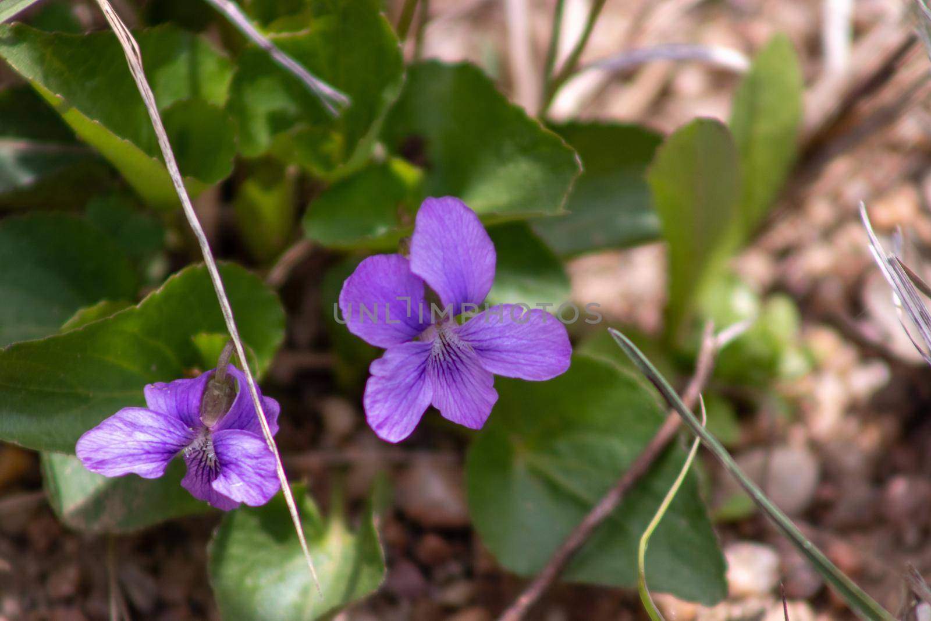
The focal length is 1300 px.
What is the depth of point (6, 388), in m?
0.105
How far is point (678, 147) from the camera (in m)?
0.124
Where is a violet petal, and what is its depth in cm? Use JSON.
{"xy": [452, 252], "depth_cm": 10.3}
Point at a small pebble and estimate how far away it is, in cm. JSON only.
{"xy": [784, 475], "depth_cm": 14.0}
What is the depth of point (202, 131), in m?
0.119
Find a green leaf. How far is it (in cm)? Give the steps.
Location: (577, 476)
Endpoints: (496, 410), (726, 592)
Apparent span = √((726 - 496)² + (592 - 410)²) = 293 px
Physical span ≈ 2.8 cm
Depth = focal length · physical span / apparent span = 1300 · 2.8 / 293 = 12.4 cm
